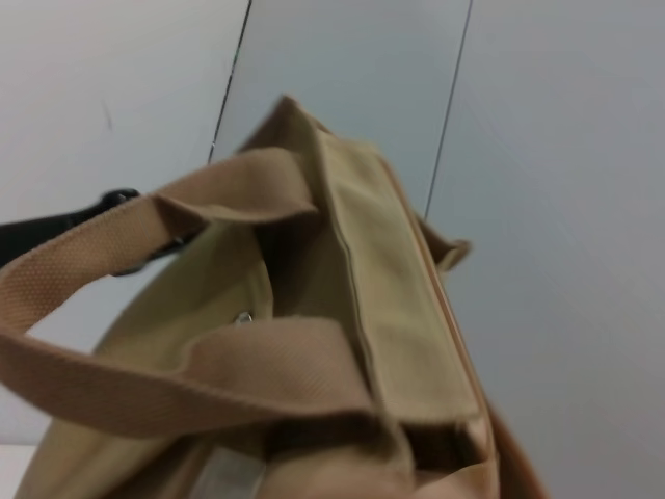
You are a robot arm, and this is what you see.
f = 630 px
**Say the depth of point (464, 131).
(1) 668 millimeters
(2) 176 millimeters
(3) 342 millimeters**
1

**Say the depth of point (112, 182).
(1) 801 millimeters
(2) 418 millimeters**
1

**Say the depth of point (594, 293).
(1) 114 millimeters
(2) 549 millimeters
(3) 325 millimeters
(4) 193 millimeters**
2

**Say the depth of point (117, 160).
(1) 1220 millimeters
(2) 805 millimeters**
2

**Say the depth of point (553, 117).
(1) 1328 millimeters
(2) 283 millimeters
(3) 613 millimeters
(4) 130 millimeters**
3

